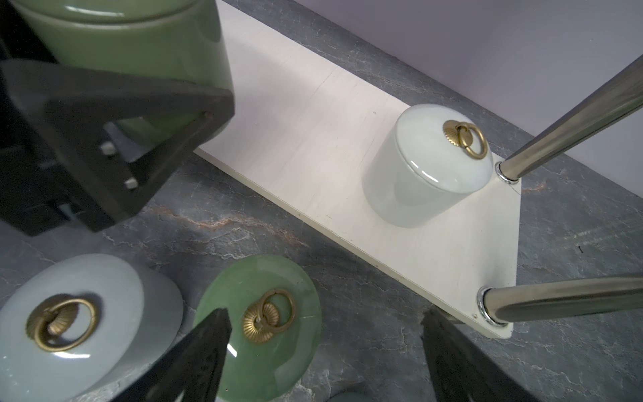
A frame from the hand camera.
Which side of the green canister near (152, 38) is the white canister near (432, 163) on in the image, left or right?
right
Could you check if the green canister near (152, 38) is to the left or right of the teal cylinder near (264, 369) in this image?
left
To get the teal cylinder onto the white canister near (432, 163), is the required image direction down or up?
up
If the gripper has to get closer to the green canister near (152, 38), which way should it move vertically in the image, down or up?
up
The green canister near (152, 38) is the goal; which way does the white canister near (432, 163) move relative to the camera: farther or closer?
closer
